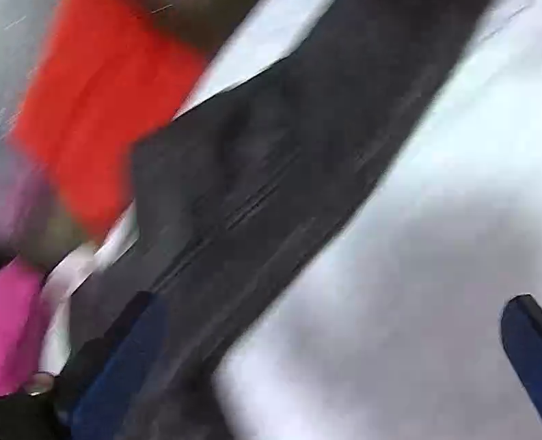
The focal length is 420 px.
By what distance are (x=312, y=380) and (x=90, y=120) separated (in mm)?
665

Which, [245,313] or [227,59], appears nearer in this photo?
[245,313]

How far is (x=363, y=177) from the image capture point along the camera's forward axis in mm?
225

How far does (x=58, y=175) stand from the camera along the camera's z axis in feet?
2.548

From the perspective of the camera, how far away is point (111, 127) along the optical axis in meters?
0.688

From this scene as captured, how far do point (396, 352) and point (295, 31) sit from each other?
30.0 centimetres

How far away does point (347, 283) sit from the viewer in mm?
211

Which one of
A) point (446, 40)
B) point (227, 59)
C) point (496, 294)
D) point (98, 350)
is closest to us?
point (98, 350)

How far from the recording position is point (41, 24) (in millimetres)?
695

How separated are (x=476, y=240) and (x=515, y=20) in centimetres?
12.0

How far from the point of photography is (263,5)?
1.544ft

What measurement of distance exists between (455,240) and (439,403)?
7.1 centimetres

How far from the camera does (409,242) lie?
0.189 m

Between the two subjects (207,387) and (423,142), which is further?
(207,387)

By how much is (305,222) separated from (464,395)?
0.132m

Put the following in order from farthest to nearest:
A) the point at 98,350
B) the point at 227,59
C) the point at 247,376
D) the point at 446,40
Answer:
the point at 227,59
the point at 247,376
the point at 446,40
the point at 98,350

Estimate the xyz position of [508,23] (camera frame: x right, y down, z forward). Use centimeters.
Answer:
(12.1, -10.1, 17.6)

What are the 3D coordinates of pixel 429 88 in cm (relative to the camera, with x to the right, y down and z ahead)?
(8.5, -7.1, 20.8)

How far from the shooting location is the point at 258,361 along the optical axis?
9.53 inches

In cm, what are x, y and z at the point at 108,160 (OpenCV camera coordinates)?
(-28.9, -9.9, 70.1)

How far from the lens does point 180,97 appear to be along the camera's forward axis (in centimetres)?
63.9

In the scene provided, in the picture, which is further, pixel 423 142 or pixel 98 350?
pixel 423 142

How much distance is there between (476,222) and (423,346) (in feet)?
0.189
